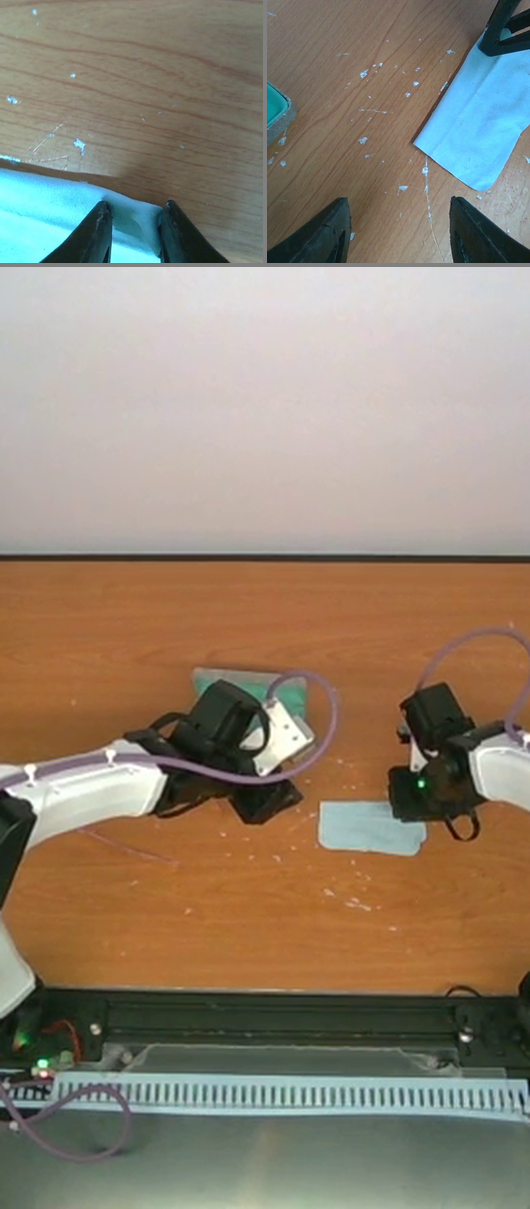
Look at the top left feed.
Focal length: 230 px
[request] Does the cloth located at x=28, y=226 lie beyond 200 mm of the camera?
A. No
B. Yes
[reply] A
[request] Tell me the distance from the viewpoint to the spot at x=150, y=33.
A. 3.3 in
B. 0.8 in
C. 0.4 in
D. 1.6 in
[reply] A
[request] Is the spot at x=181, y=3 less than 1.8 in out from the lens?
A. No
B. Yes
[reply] A
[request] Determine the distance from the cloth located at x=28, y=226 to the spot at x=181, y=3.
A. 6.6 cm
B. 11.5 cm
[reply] B
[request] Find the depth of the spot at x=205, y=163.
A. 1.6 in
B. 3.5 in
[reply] B
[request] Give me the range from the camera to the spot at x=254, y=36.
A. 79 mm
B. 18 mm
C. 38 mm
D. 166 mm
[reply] A
